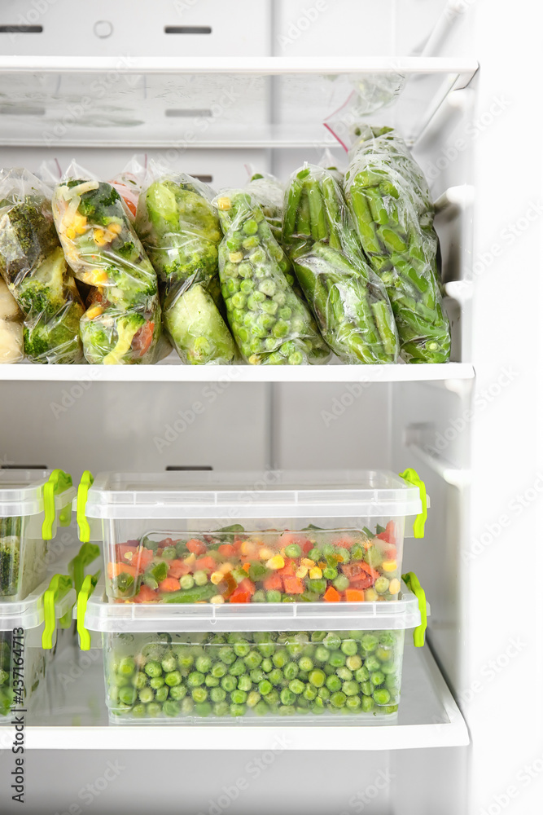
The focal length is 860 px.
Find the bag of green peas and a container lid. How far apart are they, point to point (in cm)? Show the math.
Bag of green peas: pixel (262, 289), depth ≈ 61.6 cm
Container lid: pixel (248, 615), depth ≈ 61.6 cm
Gap across the image ≈ 23.2 cm
Depth gap = 61.6 − 61.6 = 0.0 cm
Distance = √(gap across the image² + depth gap²) = √(23.2² + 0.0²) = 23.2 cm
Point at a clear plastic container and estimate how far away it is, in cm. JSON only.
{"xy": [253, 534], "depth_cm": 62.7}
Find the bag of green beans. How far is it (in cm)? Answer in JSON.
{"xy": [399, 240], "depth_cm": 63.0}
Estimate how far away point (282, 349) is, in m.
0.618
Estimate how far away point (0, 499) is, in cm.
62.3
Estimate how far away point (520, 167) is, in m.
0.577
